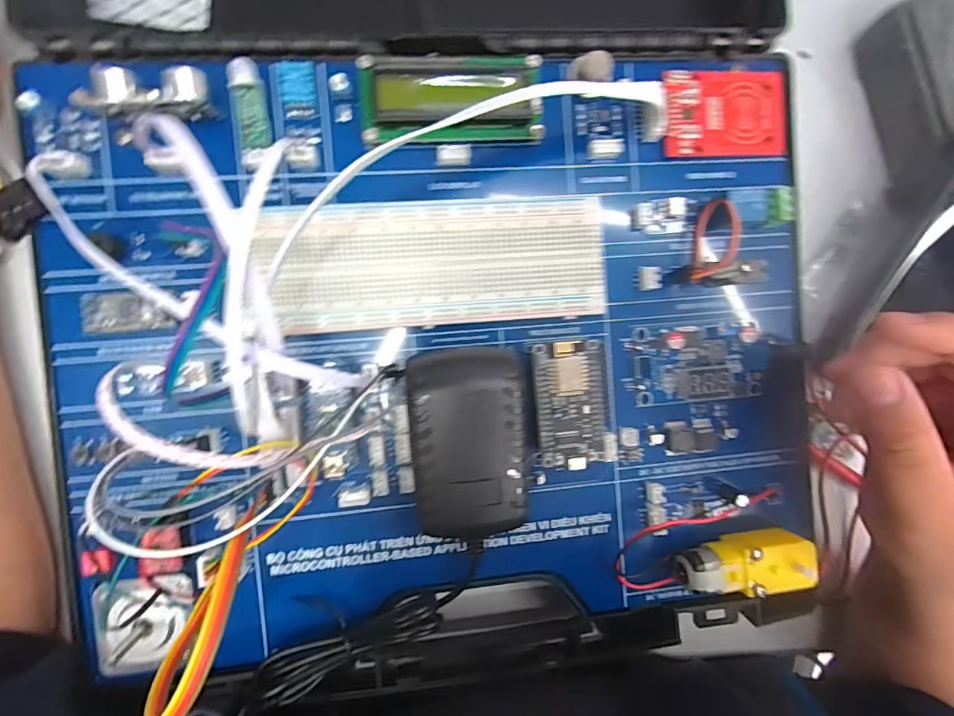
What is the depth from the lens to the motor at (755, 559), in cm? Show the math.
Edge pixels: (680, 574), (817, 551)
Physical span across the line of sight ≈ 6.7 cm
Span in the image = √((817 - 680)² + (574 - 551)²) = 139 px
Focal length ≈ 460 px
Depth = focal length × physical span / span in the image = 460 × 6.7 / 139 = 22.2 cm
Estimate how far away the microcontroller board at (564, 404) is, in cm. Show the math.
Edge pixels: (566, 340), (579, 469)
Physical span across the line of sight ≈ 6.1 cm
Span in the image = √((579 - 566)² + (469 - 340)²) = 130 px
Depth = focal length × physical span / span in the image = 460 × 6.1 / 130 = 21.6 cm
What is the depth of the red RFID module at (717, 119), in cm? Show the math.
Edge pixels: (665, 114), (787, 114)
Physical span across the line of sight ≈ 6.0 cm
Span in the image = 787 - 665 = 122 px
Depth = focal length × physical span / span in the image = 460 × 6.0 / 122 = 22.6 cm
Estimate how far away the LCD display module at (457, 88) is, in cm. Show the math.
Edge pixels: (360, 105), (542, 102)
Physical span across the line of sight ≈ 8.2 cm
Span in the image = √((542 - 360)² + (105 - 102)²) = 182 px
Depth = focal length × physical span / span in the image = 460 × 8.2 / 182 = 20.7 cm
